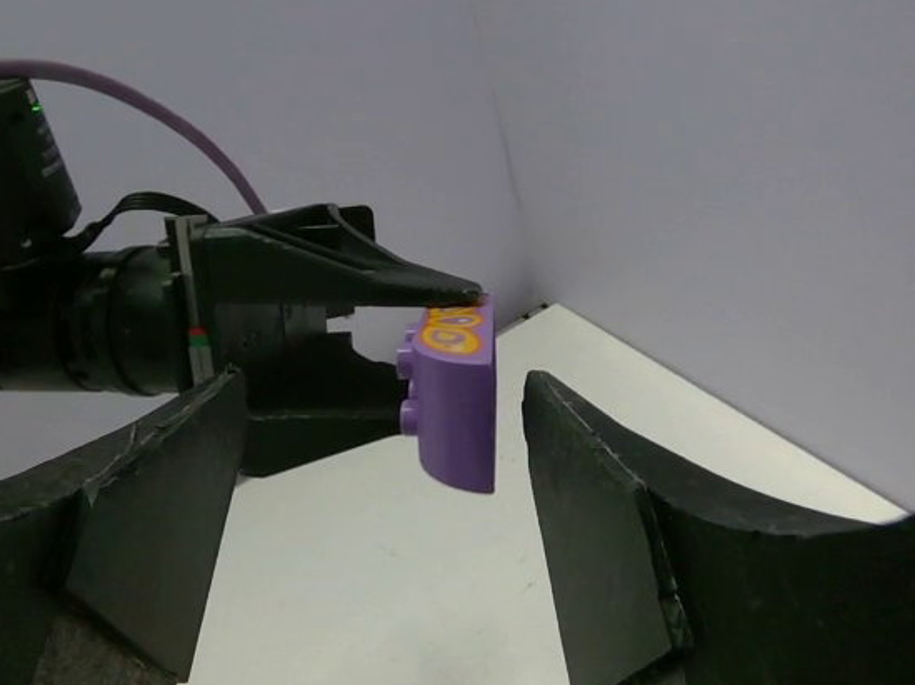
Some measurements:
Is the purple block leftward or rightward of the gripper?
The answer is right.
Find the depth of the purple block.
It's about 5.8 inches away.
